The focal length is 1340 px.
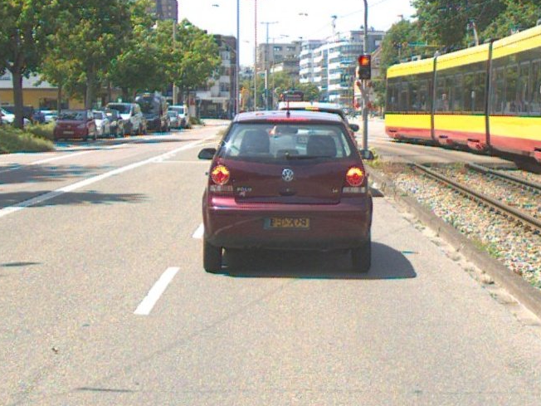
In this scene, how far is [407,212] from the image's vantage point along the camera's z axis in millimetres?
20444

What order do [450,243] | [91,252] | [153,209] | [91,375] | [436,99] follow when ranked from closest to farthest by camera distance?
[91,375] < [91,252] < [450,243] < [153,209] < [436,99]

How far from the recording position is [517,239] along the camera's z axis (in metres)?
16.2

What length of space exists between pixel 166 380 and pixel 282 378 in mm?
656

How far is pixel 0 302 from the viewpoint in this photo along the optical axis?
10.6 m

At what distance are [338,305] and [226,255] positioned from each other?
100 inches

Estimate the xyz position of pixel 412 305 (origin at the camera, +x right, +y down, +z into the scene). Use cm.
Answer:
(112, 76, 1058)

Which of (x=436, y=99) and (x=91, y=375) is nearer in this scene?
(x=91, y=375)

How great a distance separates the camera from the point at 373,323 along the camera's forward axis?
9.63m

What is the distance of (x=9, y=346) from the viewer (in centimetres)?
868

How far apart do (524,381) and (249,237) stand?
4.86 m

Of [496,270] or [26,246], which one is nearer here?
[496,270]

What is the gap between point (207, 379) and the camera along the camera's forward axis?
782 centimetres

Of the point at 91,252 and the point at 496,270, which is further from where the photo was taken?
the point at 91,252

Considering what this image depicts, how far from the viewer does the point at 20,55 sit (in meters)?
63.6

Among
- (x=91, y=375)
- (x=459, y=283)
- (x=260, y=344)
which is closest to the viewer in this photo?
(x=91, y=375)

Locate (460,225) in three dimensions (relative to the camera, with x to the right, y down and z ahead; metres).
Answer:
(2.42, 0.27, 17.05)

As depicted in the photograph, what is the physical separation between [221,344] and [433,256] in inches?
228

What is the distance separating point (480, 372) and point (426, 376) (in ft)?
1.14

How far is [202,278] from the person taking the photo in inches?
477

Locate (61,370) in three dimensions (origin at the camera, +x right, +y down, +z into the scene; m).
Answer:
(-1.20, 0.92, 7.86)

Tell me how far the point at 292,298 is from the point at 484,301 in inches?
61.0

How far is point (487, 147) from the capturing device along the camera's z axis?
4087 cm
